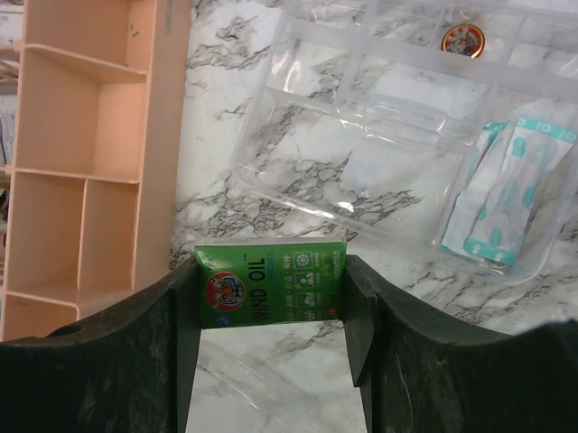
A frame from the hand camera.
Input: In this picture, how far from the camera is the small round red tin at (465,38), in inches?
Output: 8.9 inches
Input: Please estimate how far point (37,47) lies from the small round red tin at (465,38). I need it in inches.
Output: 10.8 inches
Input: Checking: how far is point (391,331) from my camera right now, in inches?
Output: 3.1 inches
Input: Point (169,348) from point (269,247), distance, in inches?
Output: 1.9 inches
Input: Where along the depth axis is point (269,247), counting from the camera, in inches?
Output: 5.0 inches
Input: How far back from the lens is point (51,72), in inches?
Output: 9.6 inches
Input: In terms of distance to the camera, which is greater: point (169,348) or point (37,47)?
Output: point (37,47)
